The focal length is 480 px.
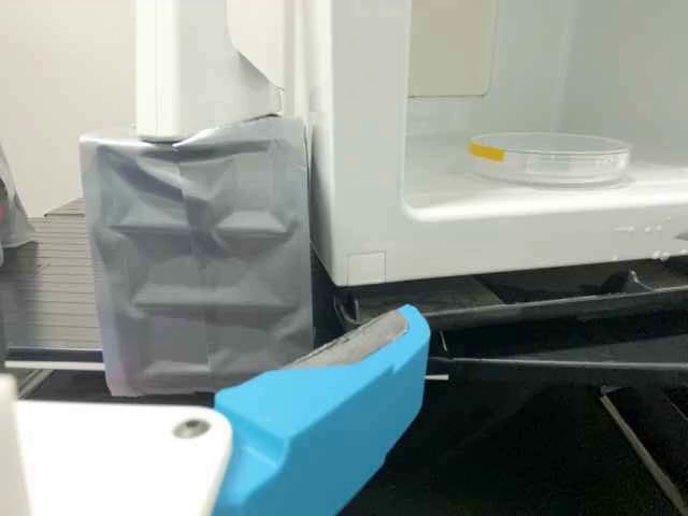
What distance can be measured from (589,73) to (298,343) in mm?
416

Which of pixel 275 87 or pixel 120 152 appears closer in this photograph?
pixel 120 152

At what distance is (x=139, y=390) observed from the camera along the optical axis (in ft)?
0.76

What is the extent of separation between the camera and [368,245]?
0.741 feet

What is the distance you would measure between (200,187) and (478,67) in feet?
1.26

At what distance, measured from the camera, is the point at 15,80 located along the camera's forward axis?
796mm

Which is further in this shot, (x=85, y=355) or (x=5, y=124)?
(x=5, y=124)

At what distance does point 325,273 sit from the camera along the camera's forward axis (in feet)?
0.79

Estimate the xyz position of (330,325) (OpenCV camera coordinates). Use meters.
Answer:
(-0.006, 0.034, 0.244)

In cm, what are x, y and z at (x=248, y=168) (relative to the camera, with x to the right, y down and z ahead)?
(-3.7, -3.5, 19.2)

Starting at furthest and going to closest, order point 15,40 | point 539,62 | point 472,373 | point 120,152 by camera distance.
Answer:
point 15,40, point 539,62, point 472,373, point 120,152

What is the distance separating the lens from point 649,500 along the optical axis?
1.184 feet

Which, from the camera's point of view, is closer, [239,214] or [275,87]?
[239,214]

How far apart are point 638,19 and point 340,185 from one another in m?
0.36

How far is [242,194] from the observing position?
0.20 m

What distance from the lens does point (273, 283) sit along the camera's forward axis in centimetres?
21.3

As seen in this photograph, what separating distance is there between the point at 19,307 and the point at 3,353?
0.06 meters

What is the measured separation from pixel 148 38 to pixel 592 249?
22.6 cm

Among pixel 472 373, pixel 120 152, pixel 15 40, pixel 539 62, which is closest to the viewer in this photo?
pixel 120 152

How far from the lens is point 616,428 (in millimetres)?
435

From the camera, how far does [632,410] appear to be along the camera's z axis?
1.470 feet

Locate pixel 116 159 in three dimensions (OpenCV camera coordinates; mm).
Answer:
(-87, -38, 187)

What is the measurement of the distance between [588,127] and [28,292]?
1.648 feet
